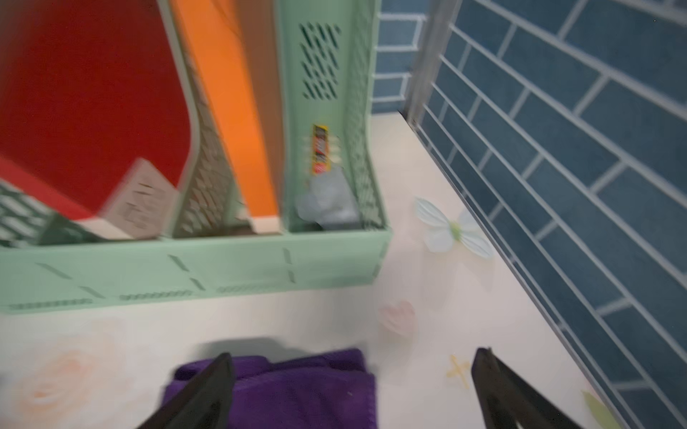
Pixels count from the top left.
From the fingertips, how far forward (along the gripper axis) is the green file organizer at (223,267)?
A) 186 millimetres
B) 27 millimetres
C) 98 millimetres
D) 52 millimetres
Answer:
C)
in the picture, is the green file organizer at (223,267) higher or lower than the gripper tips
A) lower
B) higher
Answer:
B)
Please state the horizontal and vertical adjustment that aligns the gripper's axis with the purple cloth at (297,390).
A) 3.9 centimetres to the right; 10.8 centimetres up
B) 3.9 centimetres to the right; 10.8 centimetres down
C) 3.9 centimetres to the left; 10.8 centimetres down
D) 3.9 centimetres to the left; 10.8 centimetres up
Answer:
C)
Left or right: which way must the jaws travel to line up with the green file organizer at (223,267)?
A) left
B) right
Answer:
A)
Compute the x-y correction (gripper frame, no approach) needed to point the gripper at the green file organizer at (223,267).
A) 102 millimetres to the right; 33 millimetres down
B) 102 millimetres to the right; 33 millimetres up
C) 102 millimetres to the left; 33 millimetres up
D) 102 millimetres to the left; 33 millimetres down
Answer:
D)
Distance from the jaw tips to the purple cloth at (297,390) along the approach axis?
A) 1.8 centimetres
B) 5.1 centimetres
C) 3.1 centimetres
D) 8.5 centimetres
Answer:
B)
